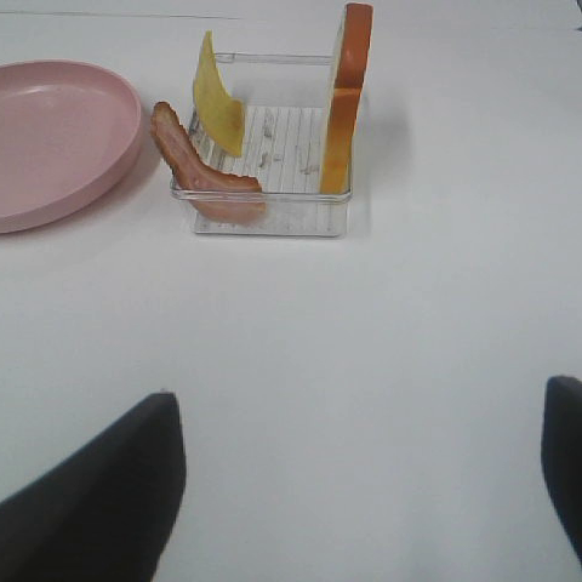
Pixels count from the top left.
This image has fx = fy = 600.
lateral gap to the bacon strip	Left by 4 in
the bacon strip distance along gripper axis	14 in
